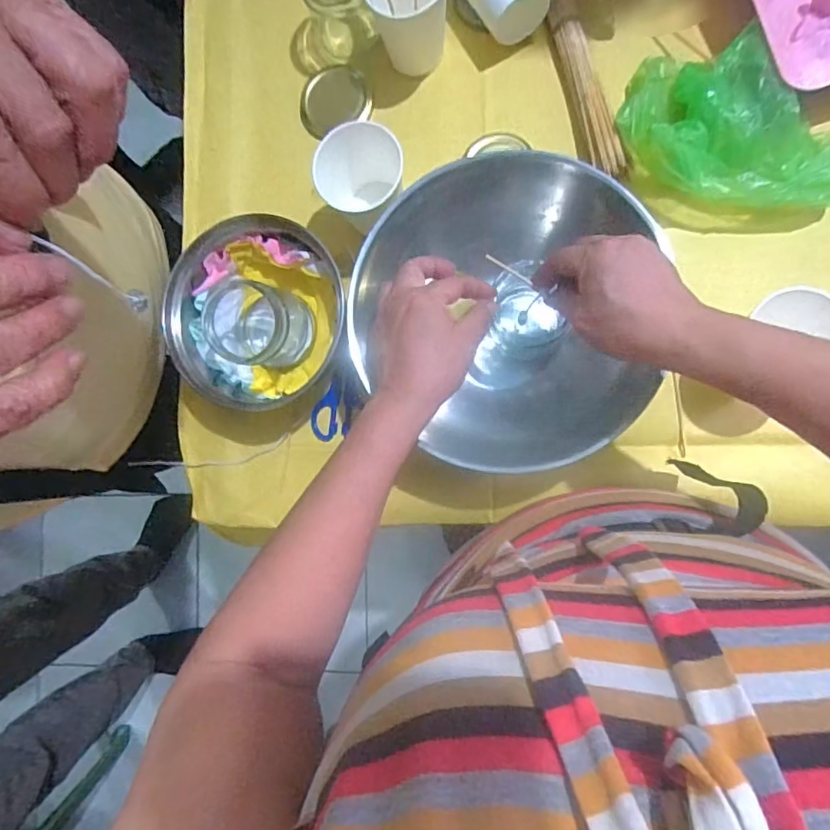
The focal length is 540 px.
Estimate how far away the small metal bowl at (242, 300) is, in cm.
48.8
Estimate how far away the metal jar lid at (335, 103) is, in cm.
52.4
